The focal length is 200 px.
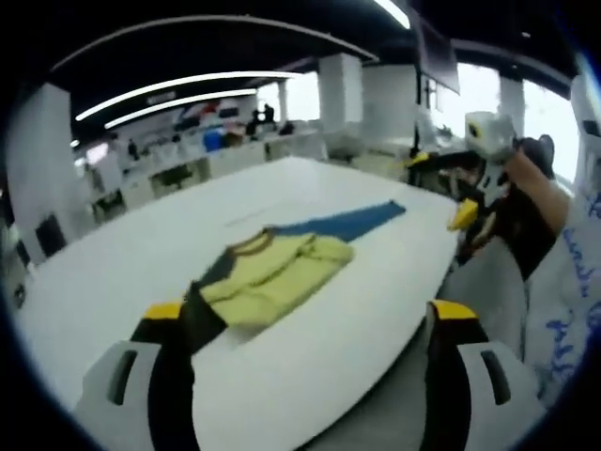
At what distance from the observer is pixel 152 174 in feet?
5.650

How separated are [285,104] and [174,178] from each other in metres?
4.363

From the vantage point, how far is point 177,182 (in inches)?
107.14

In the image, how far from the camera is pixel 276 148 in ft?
10.485

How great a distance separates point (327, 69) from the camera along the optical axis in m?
3.626

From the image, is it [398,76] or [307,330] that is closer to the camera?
[307,330]

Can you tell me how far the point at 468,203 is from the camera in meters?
0.196

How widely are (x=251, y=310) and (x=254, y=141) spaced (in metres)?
2.630

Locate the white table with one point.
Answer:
(113, 272)

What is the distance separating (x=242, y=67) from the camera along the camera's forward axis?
4.007m

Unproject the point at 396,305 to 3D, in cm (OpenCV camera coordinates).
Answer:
(16.6, 15.9, 32.1)

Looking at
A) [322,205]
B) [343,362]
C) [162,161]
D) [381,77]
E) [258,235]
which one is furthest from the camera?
[381,77]

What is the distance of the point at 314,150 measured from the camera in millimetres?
2636

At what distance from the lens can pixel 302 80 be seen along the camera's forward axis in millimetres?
4763

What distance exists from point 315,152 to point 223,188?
1931mm

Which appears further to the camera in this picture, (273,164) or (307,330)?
(273,164)

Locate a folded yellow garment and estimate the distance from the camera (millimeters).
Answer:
(277, 268), 415 millimeters

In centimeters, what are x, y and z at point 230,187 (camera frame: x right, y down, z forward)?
(-38.0, -16.3, 92.8)

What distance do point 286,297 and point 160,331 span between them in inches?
12.09
